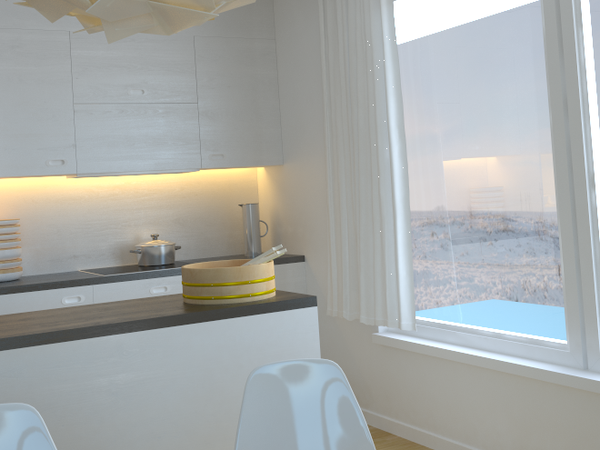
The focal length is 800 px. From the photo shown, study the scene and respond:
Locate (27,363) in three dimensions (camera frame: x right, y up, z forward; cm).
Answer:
(-88, -45, 261)

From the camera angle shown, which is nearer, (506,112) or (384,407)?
(506,112)

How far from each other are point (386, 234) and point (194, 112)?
1.56 metres

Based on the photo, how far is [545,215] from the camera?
11.9ft

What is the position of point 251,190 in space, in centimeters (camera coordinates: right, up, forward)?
(-35, 25, 571)

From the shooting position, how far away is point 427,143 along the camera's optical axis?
13.9ft

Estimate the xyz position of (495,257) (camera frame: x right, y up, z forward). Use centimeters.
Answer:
(93, -15, 390)

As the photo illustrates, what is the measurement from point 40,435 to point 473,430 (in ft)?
8.44

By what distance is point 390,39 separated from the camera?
13.9 feet

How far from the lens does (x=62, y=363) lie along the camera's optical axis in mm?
2669

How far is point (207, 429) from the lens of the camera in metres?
2.94

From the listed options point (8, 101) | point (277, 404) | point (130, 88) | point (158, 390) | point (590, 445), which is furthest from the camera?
point (130, 88)

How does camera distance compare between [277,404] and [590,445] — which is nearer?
[277,404]

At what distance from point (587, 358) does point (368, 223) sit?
1.39 metres

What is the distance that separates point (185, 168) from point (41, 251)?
1.03 m

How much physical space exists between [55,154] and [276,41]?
1.68 metres

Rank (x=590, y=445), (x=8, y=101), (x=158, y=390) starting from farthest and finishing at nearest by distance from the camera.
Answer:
(x=8, y=101)
(x=590, y=445)
(x=158, y=390)

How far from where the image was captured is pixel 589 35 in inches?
131

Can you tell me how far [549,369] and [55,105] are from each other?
301 centimetres

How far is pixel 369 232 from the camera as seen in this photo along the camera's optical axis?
4.42 metres

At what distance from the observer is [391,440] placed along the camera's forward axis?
4.45 meters

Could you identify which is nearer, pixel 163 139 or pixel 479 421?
pixel 479 421

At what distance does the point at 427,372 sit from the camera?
14.0 feet
